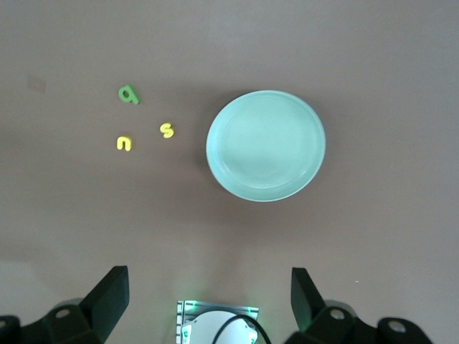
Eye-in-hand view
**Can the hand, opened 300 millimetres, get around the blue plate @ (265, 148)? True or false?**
True.

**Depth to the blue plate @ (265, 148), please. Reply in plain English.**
The z-distance from the camera to the blue plate @ (265, 148) is 0.490 metres.

